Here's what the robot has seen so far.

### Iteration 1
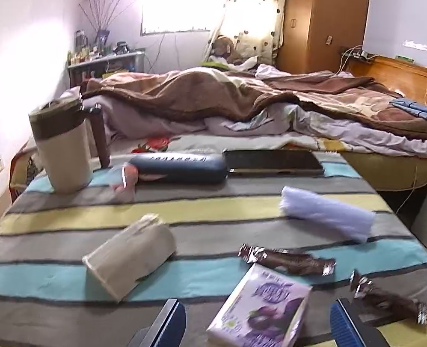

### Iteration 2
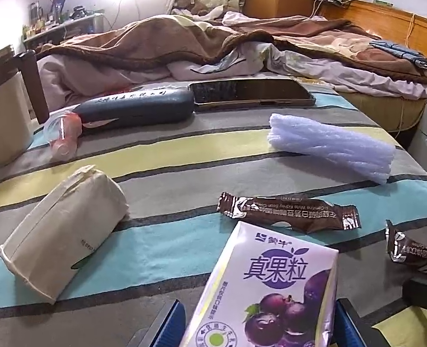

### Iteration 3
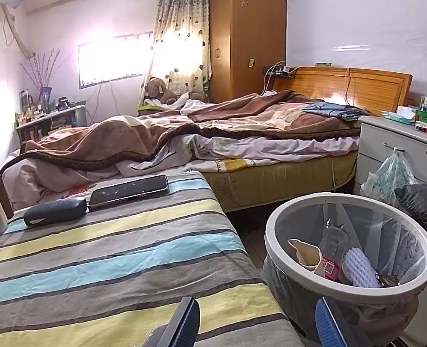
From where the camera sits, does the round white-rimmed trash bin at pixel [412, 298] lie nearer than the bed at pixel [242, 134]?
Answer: Yes
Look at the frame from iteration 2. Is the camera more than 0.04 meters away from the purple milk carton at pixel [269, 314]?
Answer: Yes
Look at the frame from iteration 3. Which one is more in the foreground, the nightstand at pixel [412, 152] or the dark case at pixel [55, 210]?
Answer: The dark case
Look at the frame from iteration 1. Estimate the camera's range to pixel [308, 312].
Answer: 0.181 meters
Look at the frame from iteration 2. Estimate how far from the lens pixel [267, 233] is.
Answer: 0.111 meters
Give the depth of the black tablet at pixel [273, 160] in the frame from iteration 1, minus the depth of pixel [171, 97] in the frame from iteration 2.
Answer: 0.140 meters
